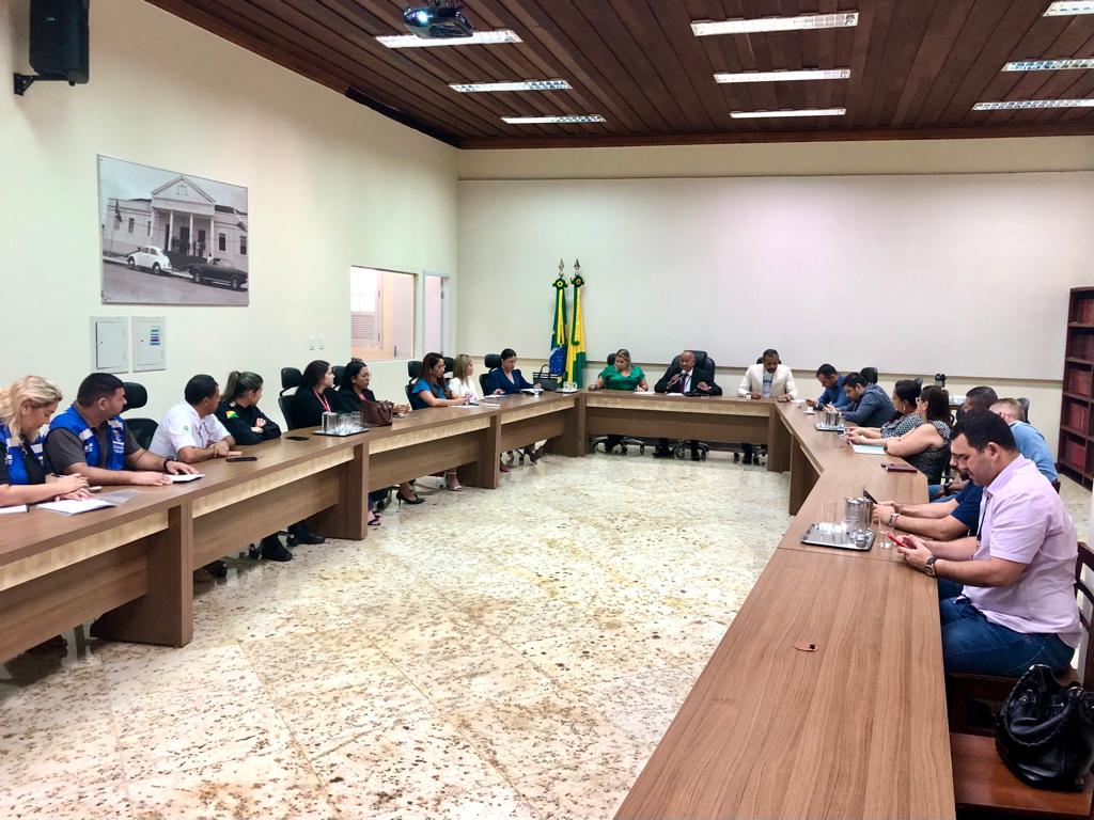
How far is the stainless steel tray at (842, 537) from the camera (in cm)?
311.7
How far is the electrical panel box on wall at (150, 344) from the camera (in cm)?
585.9
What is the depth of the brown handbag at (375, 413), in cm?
576.2
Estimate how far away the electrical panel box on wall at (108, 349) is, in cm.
550.4
